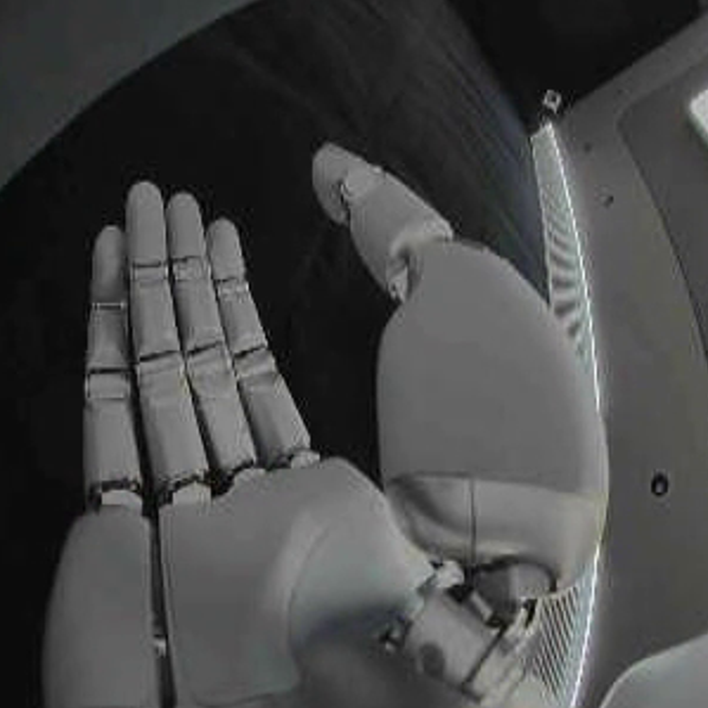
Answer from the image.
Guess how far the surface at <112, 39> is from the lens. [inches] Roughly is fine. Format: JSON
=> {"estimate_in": 5}
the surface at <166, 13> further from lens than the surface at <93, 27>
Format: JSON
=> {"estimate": true}
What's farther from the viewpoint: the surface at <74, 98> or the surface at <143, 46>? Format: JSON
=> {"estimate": "surface at <143, 46>"}
